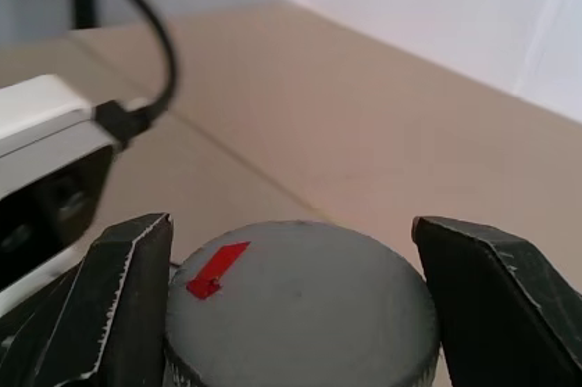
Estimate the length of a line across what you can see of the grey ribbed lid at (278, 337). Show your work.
True size ≈ 4.2 cm
Edge pixels: (167, 337), (438, 337)
Size in pixels = 438 − 167 = 271 px
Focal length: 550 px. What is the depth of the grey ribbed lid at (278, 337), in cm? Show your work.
Depth = focal length × true size / size in pixels = 550 × 4.2 / 271 = 8.5 cm
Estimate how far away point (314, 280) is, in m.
0.095
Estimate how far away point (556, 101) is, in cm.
63.6
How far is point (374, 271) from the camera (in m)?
0.097
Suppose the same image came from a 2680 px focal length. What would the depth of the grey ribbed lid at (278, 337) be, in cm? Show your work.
Depth = focal length × true size / size in pixels = 2680 × 4.2 / 271 = 41.5 cm
